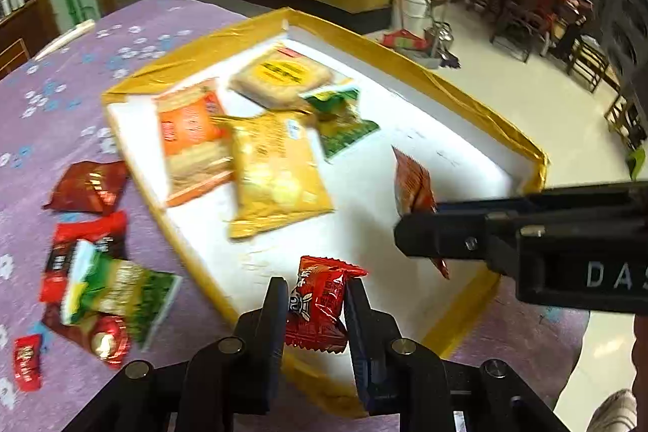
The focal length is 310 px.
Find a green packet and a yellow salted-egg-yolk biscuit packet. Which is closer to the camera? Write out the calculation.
Green packet: pixel (104, 284), depth: about 14.7 cm
Yellow salted-egg-yolk biscuit packet: pixel (280, 189), depth: about 18.4 cm
Compare the depths: 14.7 < 18.4
Answer: green packet
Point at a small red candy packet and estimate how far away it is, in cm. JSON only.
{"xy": [313, 325], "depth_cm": 11.6}
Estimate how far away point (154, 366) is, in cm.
14.7
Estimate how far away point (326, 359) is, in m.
0.155
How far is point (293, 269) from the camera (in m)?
0.185
